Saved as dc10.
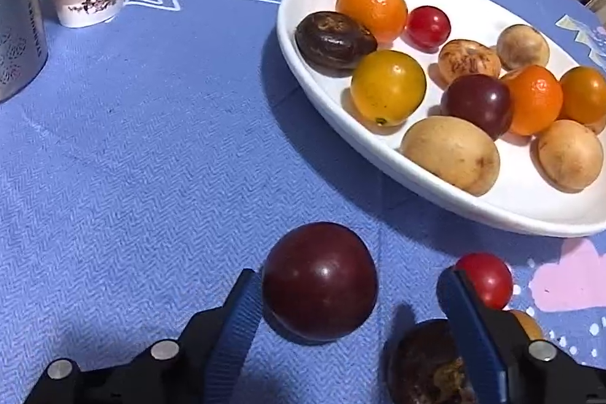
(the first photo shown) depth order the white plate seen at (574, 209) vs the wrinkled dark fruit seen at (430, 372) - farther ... The white plate
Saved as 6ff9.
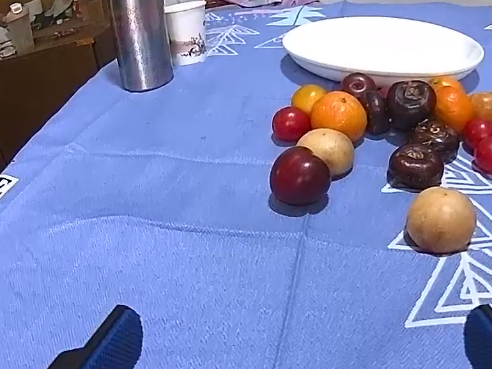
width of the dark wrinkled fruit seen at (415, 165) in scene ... 1.6 inches
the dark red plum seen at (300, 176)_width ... 1.5 inches
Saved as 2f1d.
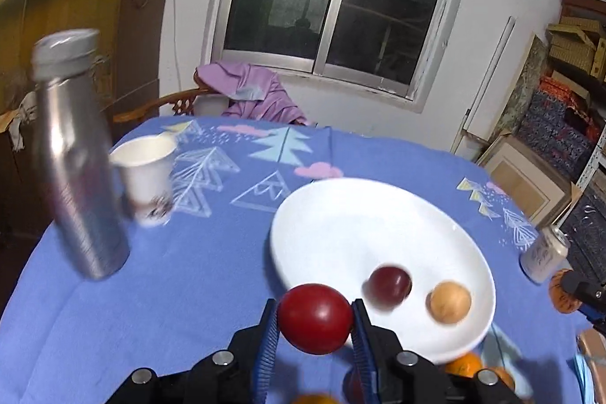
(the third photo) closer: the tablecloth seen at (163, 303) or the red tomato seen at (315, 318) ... The red tomato
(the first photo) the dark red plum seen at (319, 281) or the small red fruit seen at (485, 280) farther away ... The small red fruit
